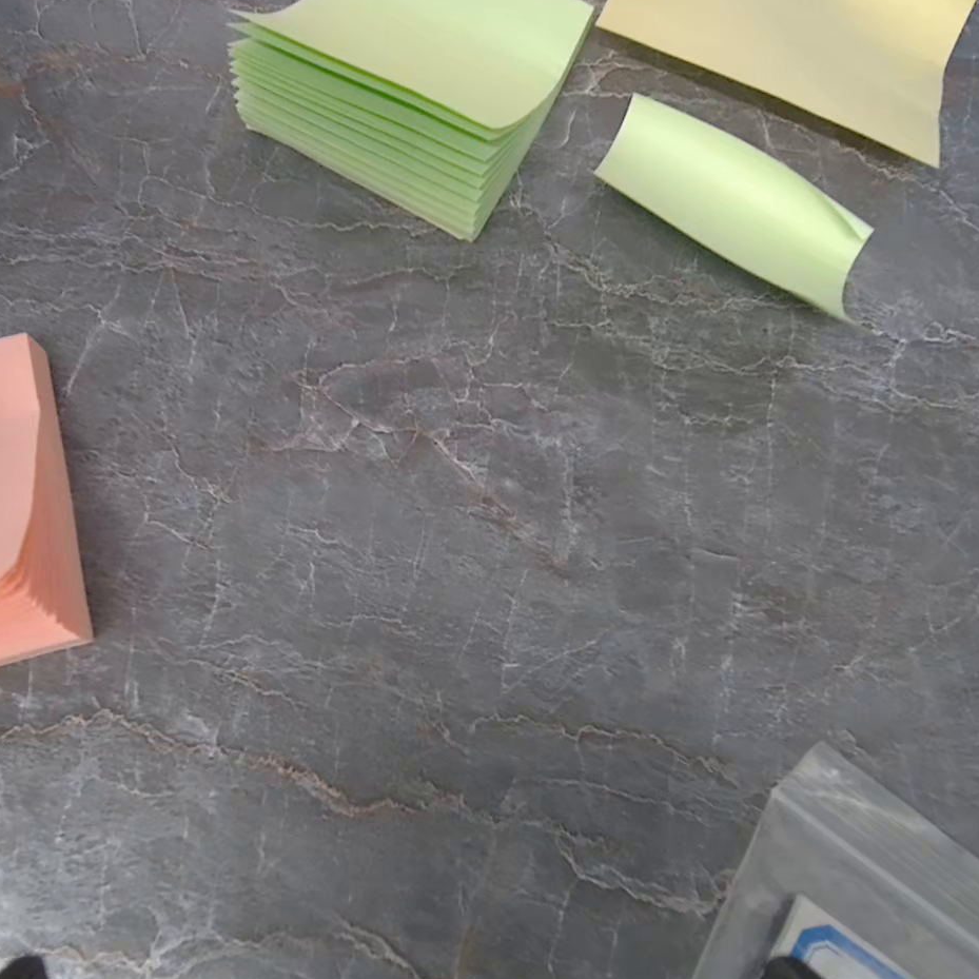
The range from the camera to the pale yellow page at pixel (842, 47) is 222 mm.
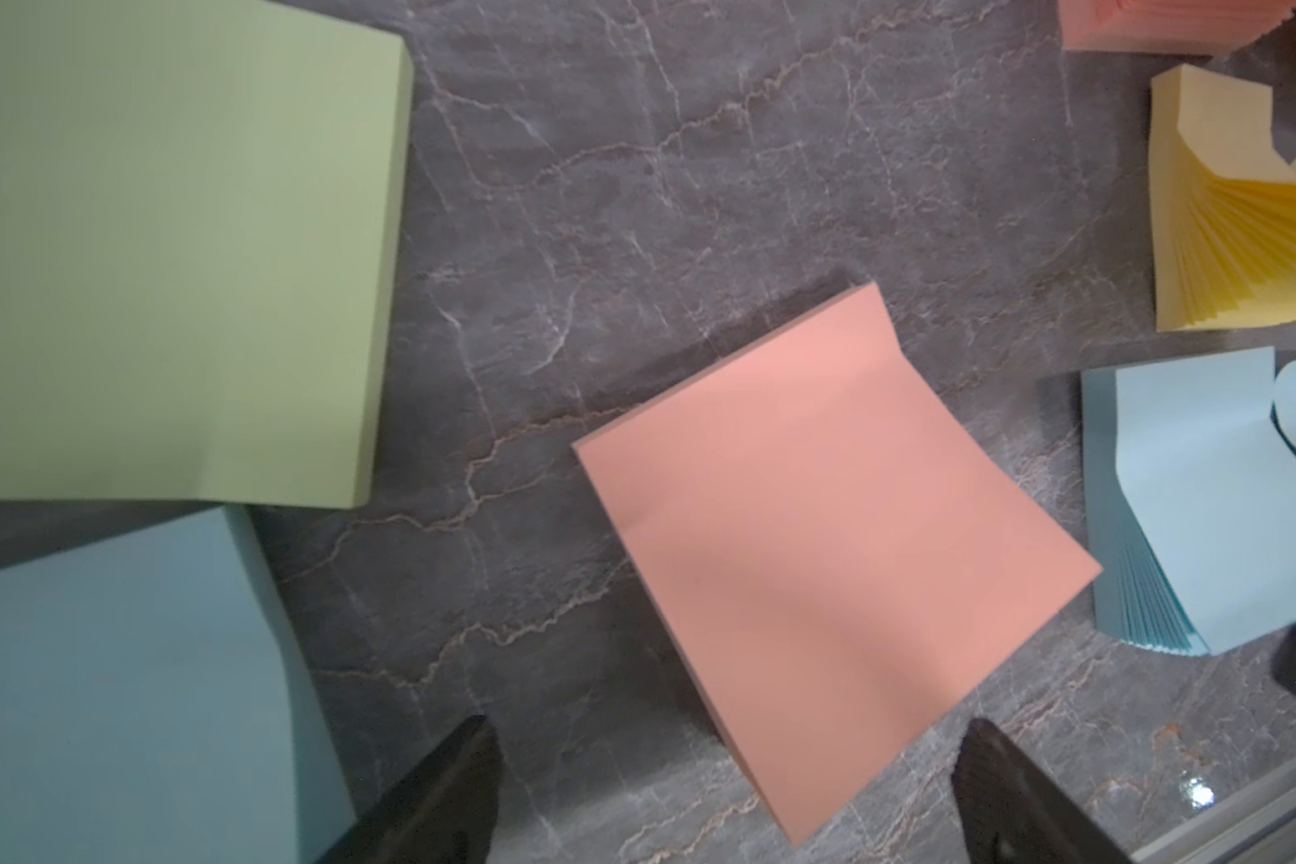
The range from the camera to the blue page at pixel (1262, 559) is 160 mm.
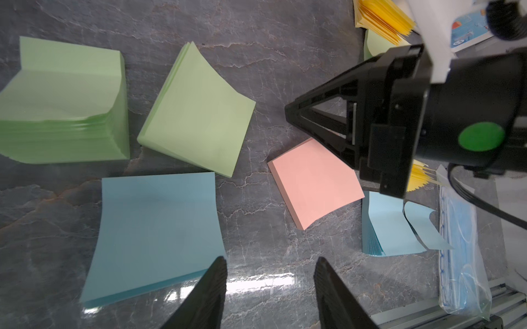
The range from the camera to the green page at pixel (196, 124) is 146 mm.
